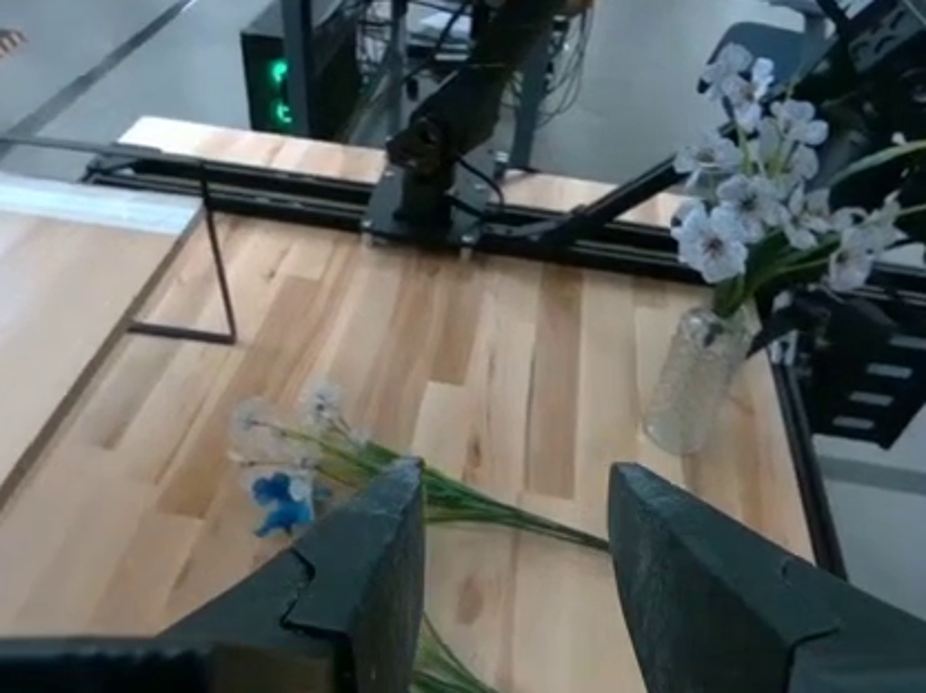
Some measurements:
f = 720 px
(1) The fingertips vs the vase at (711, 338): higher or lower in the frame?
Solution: lower
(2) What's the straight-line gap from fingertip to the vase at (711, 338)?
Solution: 18in
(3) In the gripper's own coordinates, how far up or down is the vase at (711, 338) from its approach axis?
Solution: 4in down
